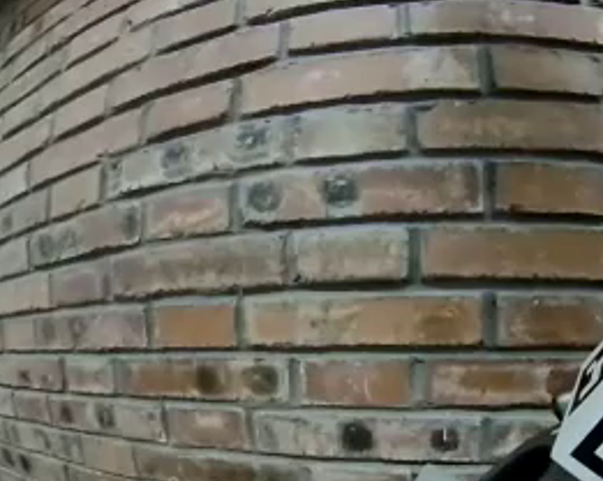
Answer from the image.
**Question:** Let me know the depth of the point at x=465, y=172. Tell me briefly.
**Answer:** About 30.2 cm from the camera.

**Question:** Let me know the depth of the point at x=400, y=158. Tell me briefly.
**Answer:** About 32.3 cm from the camera.

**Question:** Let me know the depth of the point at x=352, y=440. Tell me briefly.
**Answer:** About 30.1 cm from the camera.

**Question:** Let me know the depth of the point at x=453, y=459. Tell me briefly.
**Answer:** About 26.4 cm from the camera.

